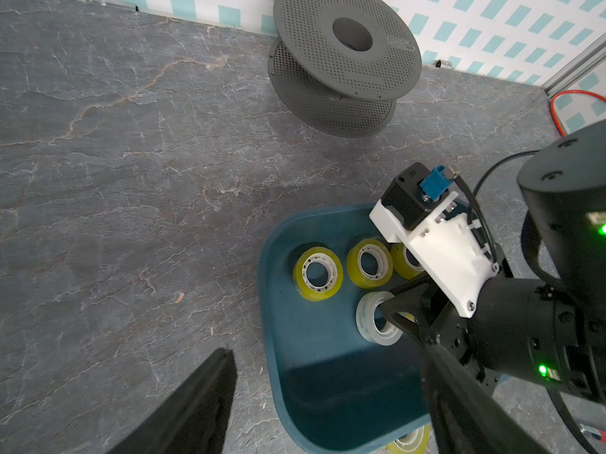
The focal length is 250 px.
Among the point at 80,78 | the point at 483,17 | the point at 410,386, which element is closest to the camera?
the point at 410,386

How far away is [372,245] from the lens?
0.274 metres

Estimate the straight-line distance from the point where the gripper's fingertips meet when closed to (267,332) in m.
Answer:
0.093

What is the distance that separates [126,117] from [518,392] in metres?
0.513

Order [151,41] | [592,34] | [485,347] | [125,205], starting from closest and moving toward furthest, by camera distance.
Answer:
[485,347], [125,205], [151,41], [592,34]

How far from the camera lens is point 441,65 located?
455 mm

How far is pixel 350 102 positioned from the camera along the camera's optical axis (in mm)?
356

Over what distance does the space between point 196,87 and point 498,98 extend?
1.752 ft

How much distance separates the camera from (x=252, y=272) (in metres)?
0.256

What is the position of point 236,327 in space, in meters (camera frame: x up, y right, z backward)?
(-0.085, -0.059, -0.237)

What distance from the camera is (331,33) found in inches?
11.79

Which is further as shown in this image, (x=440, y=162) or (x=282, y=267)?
(x=440, y=162)

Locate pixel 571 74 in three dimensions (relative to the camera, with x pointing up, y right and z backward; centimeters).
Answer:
(31.7, 59.6, -50.3)

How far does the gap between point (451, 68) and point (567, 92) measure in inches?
12.99

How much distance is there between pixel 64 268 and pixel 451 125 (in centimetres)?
51.1

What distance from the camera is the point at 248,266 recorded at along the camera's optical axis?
257 mm

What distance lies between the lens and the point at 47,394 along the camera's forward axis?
200mm

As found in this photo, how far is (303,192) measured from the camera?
0.297m

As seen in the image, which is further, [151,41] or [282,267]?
[151,41]

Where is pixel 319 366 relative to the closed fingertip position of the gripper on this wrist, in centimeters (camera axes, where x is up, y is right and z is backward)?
(-7.3, 0.7, -14.1)

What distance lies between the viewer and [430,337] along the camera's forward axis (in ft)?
0.497

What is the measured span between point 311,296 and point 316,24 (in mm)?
294

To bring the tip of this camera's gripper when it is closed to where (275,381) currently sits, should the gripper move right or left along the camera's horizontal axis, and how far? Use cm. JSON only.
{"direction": "left", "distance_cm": 2.6}

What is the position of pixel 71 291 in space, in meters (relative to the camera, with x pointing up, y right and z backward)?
(-0.048, -0.185, -0.223)

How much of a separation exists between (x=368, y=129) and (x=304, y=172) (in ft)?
0.395

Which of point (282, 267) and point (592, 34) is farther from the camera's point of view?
point (592, 34)

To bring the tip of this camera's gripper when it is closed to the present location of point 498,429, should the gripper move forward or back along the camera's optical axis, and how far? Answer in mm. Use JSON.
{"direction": "back", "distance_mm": 40}
